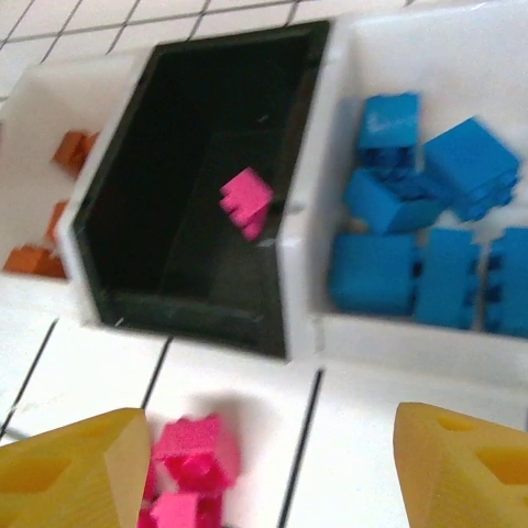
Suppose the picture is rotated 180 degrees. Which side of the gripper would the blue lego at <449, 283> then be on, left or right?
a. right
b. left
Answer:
b.
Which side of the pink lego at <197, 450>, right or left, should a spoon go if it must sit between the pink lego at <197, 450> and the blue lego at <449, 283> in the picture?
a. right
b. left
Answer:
a.
